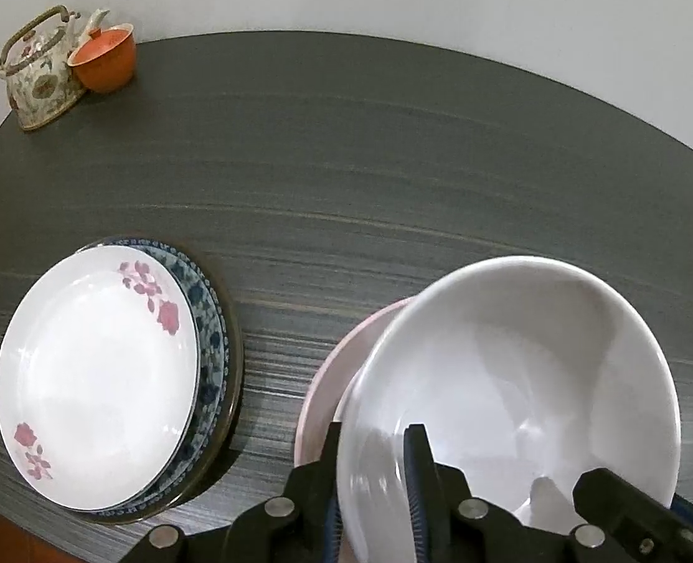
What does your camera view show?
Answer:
It shows a dark table with stacked bowls and plates, a floral teapot and a small orange vessel, with black gripper jaws at the bottom edge.
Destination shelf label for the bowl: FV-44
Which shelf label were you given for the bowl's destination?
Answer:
FV-44
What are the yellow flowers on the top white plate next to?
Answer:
The flowers are pink, not yellow; they're near the plate's rim.
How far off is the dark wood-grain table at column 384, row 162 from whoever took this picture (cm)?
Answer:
30.7
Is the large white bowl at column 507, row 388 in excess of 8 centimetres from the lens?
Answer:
yes
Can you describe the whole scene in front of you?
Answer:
Your gripper is at the rim of a white bowl that sits over a pink dish on a dark, streaked table. To the left is a stack of plates, with a white flowered one on top of a blue-patterned one. At the far left corner are a floral teapot and a small orange vessel, with a pale wall behind the table.
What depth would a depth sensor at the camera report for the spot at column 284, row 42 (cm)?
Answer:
39.4
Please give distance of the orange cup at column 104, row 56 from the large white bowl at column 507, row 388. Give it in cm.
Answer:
46.0
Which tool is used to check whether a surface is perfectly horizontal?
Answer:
A spirit level.
